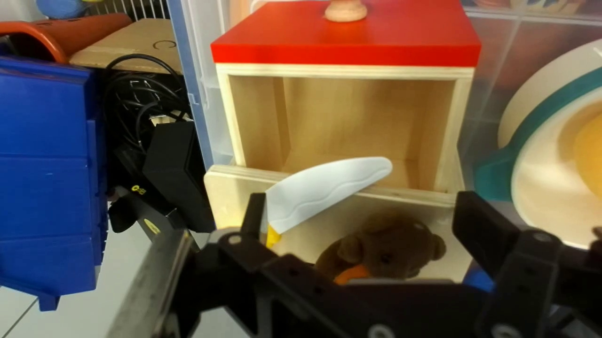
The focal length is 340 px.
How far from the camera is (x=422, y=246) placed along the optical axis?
0.524 feet

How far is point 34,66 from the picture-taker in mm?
421

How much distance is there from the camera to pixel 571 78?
18.3cm

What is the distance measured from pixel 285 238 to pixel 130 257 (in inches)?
46.07

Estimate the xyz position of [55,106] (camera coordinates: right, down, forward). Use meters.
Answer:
(-0.294, -0.075, 0.415)

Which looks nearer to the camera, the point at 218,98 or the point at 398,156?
the point at 398,156

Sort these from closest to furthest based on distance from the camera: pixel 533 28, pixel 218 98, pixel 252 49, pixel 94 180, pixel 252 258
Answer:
pixel 252 258 → pixel 252 49 → pixel 533 28 → pixel 218 98 → pixel 94 180

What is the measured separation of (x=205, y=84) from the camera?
0.29 metres

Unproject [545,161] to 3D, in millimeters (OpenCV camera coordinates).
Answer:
(180, -5, 253)

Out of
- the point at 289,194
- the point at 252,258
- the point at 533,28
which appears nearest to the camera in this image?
the point at 252,258

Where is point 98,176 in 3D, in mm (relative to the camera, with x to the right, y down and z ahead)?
(-284, 11, 486)

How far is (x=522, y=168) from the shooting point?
199mm

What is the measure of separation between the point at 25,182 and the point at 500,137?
52.5 centimetres

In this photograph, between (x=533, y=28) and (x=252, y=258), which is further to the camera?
(x=533, y=28)

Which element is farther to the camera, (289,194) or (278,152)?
(278,152)

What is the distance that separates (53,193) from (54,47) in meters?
0.20

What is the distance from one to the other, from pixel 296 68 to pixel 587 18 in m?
0.18

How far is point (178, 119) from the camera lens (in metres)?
0.49

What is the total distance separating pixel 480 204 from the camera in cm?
13.8

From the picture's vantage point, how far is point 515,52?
22.0 cm

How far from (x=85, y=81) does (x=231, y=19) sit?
0.926 ft

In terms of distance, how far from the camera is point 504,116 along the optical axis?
23.1cm

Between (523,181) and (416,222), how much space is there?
0.290 feet
